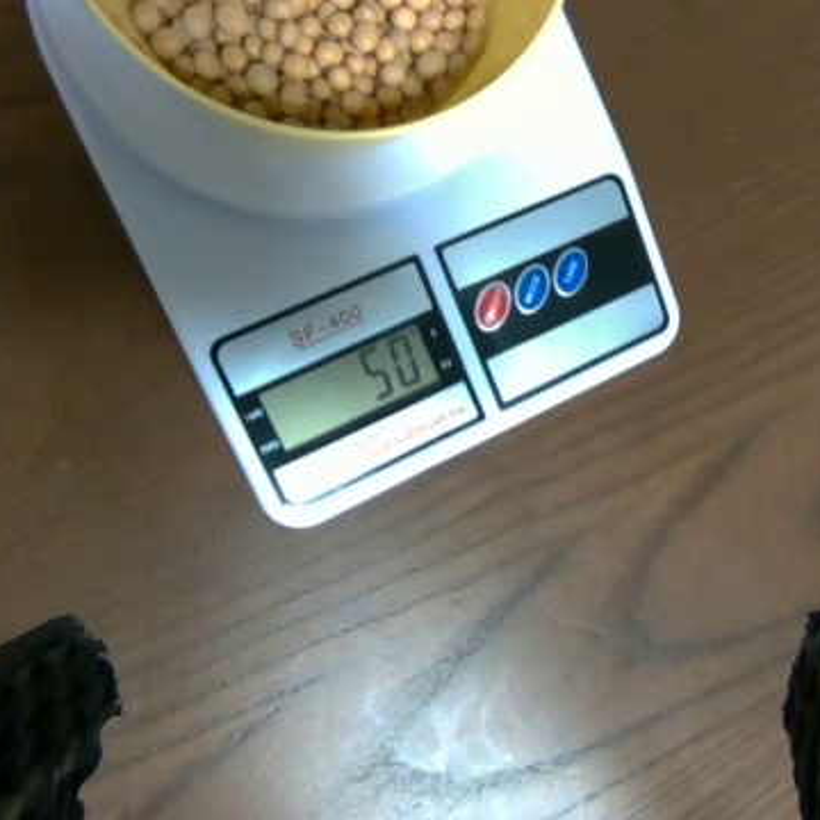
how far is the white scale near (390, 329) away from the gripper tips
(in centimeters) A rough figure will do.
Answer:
About 14 centimeters from the white scale.
